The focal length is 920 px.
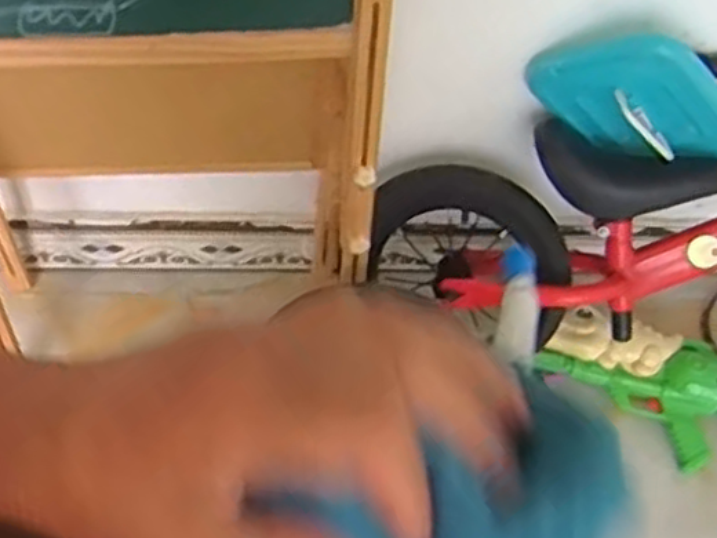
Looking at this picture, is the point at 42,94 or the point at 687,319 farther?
the point at 687,319

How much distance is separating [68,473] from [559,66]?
84.7 cm

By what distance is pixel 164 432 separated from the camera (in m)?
0.243

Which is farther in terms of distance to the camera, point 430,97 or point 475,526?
point 430,97

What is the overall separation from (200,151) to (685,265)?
590 millimetres

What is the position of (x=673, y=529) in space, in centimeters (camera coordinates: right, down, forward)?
(38.7, 31.9, 112.9)

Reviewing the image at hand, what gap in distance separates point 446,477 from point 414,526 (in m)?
0.015

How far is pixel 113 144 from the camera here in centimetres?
101.8

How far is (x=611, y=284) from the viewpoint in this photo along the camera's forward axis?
1.091 meters

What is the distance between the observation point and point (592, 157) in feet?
3.492

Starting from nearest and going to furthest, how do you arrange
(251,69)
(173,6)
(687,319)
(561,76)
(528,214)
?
(173,6) → (251,69) → (561,76) → (528,214) → (687,319)

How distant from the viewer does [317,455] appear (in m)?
0.236

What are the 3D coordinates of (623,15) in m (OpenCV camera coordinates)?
(0.287, -0.274, 1.000)

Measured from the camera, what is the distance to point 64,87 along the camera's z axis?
3.060 ft

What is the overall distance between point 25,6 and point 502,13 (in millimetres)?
496

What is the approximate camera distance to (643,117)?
3.411ft

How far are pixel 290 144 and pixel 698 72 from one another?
0.439m

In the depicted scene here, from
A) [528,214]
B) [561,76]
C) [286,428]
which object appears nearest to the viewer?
[286,428]

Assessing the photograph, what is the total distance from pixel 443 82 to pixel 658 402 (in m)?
0.492

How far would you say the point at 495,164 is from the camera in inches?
44.58

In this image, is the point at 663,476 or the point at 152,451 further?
the point at 663,476

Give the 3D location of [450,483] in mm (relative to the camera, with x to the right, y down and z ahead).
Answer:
(24, 57, 245)

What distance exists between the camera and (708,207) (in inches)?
47.64
